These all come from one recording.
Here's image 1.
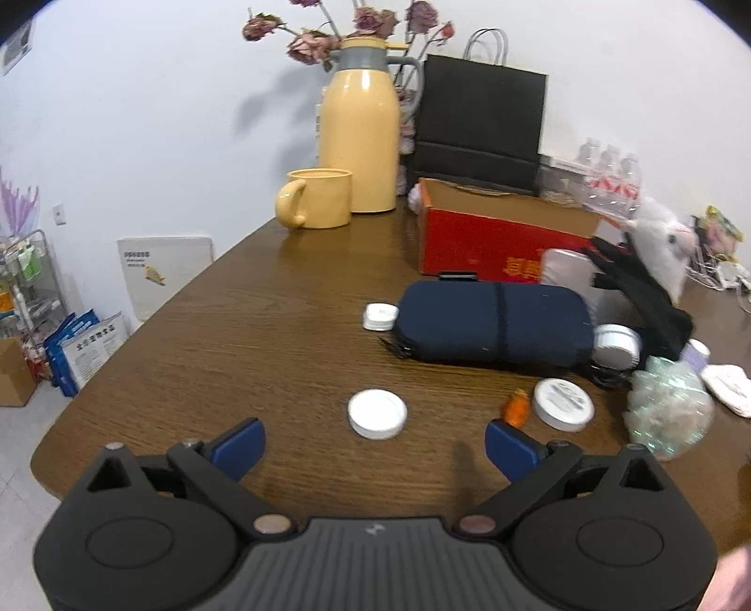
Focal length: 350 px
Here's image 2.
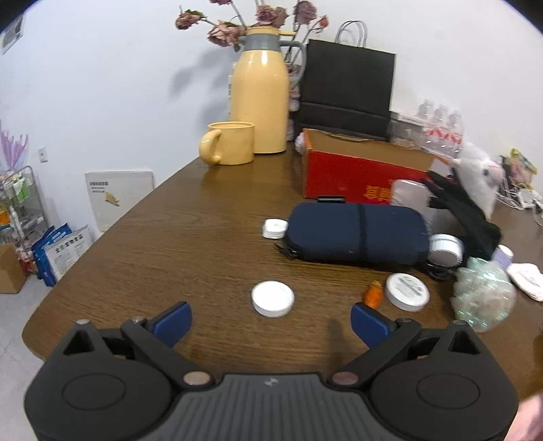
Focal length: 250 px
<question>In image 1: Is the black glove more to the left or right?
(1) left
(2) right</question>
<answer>(2) right</answer>
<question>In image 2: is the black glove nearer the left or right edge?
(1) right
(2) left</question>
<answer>(1) right</answer>
